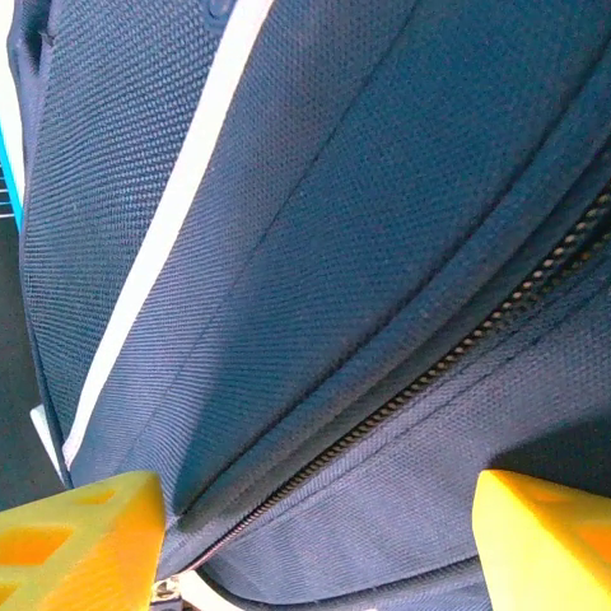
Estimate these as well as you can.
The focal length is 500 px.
### Determine if the zip seen at (513, 306) is positioned left of the end effector.
No.

### wrist view, fingers at the zip seen at (513, 306), up or down?
Up.

